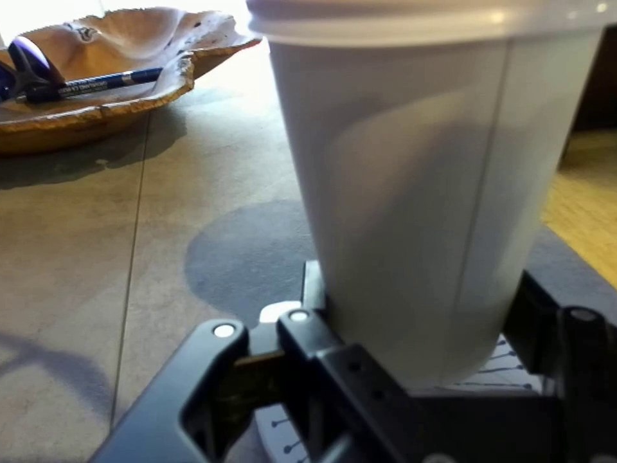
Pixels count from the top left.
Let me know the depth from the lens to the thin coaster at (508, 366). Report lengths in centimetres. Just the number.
17.2

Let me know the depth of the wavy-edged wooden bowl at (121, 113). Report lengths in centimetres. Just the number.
27.9

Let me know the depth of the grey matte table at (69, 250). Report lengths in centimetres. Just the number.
25.4

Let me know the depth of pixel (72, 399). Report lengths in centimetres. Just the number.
17.7

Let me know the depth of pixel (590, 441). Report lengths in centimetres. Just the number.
7.1

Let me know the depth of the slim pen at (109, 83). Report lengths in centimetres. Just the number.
40.1

